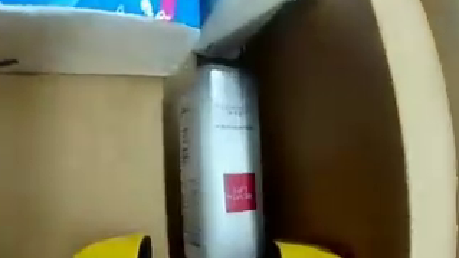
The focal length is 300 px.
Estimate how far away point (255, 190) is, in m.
0.12
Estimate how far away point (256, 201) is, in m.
0.11
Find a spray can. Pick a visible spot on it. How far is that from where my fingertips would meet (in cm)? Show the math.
Where the fingertips would meet: at (223, 228), depth ≈ 12.8 cm
Spray can: at (220, 131), depth ≈ 11.9 cm
Ahead = object depth − fingertip depth = 11.9 − 12.8 = -0.9 cm
Right of the fingertips ≈ -0.2 cm
Down from the fingertips ≈ -4.5 cm
Distance = √(ahead² + right² + down²) = √((-0.9)² + (-0.2)² + (-4.5)²) = 4.6 cm
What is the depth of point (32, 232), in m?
0.11
